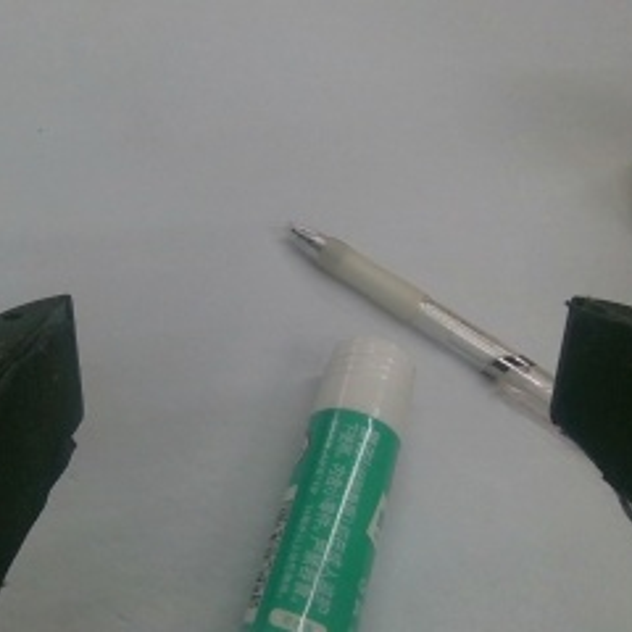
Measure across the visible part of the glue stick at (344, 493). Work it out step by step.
Physical size ≈ 2.3 cm
Edge pixels: (291, 478), (384, 506)
Size in pixels = √((384 − 291)² + (506 − 478)²) = 97 px
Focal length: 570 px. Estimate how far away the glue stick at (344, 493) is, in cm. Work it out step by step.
Depth = focal length × physical size / size in pixels = 570 × 2.3 / 97 = 13.5 cm
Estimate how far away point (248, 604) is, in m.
0.138
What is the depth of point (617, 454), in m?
0.082
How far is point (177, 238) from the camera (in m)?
0.197
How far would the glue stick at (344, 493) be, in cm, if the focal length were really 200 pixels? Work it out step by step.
Depth = focal length × physical size / size in pixels = 200 × 2.3 / 97 = 4.7 cm
